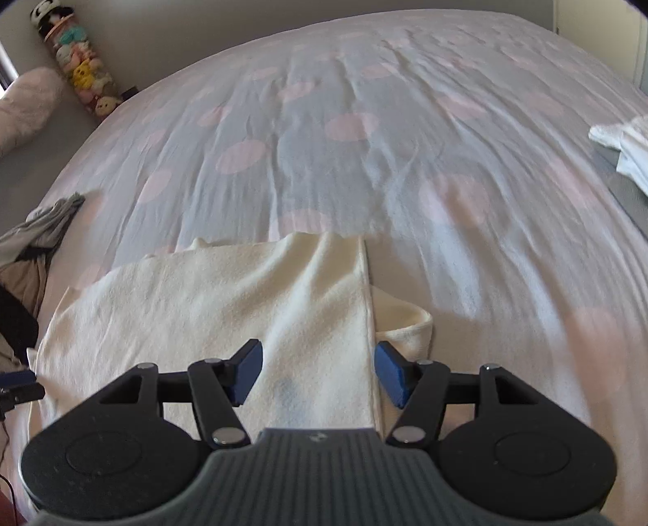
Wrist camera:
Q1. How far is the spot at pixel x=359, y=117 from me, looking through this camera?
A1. 0.351 meters

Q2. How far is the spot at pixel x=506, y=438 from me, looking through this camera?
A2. 0.048 meters

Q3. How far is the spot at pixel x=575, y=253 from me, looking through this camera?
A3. 0.184 meters

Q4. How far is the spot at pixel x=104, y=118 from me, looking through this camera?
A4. 1.488 meters

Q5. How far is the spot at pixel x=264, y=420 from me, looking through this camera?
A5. 0.166 meters

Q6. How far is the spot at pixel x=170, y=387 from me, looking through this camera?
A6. 0.079 meters

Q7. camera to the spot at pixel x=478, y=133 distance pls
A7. 0.290 meters

